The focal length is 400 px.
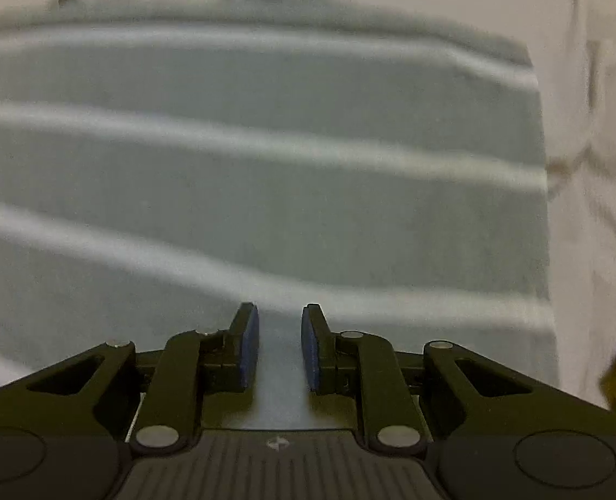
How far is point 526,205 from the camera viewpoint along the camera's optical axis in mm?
187

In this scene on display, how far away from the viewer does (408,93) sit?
0.20 metres

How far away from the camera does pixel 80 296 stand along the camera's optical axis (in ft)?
0.52

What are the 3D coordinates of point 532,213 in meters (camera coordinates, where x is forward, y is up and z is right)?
(0.186, 0.017, 0.116)

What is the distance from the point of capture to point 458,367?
0.275ft

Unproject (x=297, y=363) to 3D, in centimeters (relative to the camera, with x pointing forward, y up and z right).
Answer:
(14.4, -4.2, -0.4)

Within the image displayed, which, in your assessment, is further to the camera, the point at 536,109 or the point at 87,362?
the point at 536,109

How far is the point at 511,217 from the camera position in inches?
7.25

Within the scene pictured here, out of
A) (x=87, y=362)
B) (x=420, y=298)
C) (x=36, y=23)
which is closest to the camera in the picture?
(x=87, y=362)

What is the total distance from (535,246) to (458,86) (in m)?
0.10

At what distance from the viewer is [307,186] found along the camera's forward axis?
0.18 metres

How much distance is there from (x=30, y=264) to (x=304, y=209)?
135 mm

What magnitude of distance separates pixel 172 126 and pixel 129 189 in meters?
0.04

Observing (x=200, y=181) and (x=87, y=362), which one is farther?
(x=200, y=181)

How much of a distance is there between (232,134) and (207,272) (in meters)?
0.07

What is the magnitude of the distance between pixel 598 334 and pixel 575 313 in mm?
16

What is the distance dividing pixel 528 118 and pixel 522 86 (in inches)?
0.91

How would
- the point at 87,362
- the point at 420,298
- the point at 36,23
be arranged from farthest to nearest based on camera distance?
the point at 36,23, the point at 420,298, the point at 87,362

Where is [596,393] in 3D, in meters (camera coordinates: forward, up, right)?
(0.148, -0.070, 0.138)

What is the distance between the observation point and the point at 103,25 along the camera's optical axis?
8.40 inches

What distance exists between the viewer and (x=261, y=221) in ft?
0.58

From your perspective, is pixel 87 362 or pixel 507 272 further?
pixel 507 272

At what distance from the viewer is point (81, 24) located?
0.21 meters
